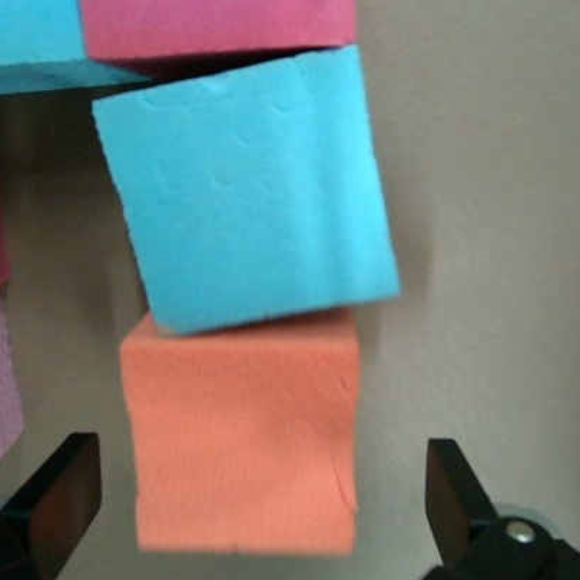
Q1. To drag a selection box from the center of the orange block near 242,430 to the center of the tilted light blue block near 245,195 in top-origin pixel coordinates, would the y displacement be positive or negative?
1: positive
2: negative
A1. 2: negative

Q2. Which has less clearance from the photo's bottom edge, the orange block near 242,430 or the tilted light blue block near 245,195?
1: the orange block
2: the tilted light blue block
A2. 1: the orange block

